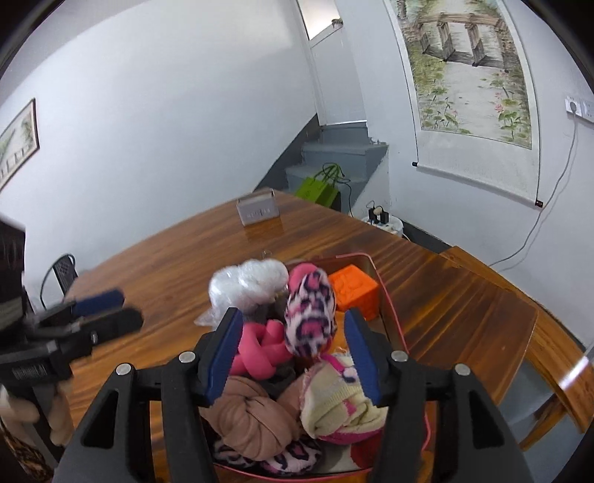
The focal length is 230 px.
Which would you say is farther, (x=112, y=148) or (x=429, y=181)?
(x=112, y=148)

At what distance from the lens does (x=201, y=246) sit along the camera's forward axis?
56.9 cm

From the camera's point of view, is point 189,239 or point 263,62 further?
point 263,62

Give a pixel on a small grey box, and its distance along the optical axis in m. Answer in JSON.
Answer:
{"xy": [258, 211], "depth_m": 0.608}

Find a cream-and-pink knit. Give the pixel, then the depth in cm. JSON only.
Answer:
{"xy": [342, 401], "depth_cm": 10.9}

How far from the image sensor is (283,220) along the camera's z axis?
1.917ft

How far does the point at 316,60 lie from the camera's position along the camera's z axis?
1529 mm

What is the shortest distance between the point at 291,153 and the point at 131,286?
1906 mm

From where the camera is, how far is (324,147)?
5.736ft

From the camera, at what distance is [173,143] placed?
1576 mm

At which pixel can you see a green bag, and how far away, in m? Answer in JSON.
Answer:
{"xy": [319, 189], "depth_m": 1.332}

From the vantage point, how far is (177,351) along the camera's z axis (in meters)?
0.278

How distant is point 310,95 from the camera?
1819mm

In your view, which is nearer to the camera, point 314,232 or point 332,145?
point 314,232

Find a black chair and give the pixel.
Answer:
[62, 271]

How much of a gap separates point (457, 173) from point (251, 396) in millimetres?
1246

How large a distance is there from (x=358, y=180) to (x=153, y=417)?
58.71 inches

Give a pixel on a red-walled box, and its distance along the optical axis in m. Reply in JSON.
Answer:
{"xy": [386, 297], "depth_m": 0.213}

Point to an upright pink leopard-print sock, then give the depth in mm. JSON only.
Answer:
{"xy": [312, 312], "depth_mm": 150}

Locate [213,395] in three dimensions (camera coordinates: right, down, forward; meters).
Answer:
(-0.027, 0.049, 0.064)

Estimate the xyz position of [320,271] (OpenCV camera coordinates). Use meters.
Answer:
(0.022, 0.014, 0.175)

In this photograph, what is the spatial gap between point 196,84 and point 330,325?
6.926ft

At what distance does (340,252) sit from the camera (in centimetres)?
40.6
